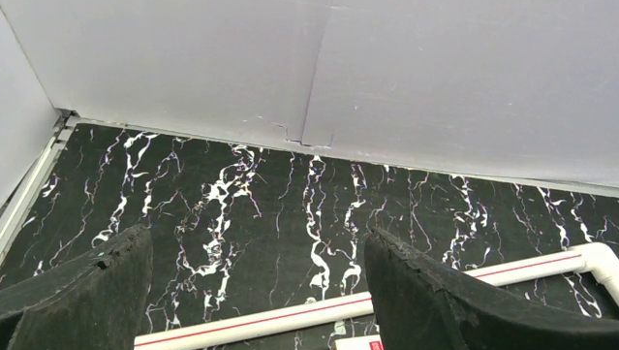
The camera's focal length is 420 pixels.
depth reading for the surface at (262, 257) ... 52.5 centimetres
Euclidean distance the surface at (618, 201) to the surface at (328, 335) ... 48.4 centimetres
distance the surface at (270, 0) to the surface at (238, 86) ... 13.5 centimetres
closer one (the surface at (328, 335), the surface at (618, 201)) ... The surface at (328, 335)
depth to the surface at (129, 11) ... 48.5 centimetres
